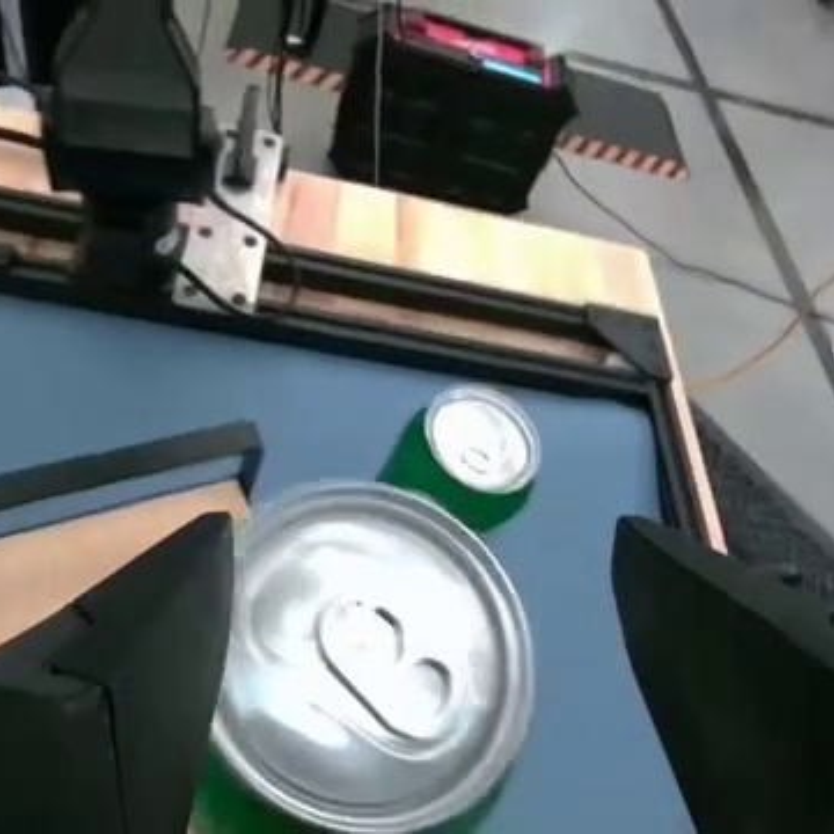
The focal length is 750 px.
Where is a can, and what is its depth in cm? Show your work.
Position in the image: (466, 452)
Opposite edges: (411, 420), (532, 485)
Apparent size = sqrt((532 - 411)^2 + (485 - 420)^2) = 137 px
Real size: about 6.0 cm
Distance from the camera = focal length * real size / apparent size = 750 * 6.0 / 137 = 32.8 cm
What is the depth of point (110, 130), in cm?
36.2
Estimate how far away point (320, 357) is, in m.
0.498
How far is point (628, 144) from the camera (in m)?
2.461
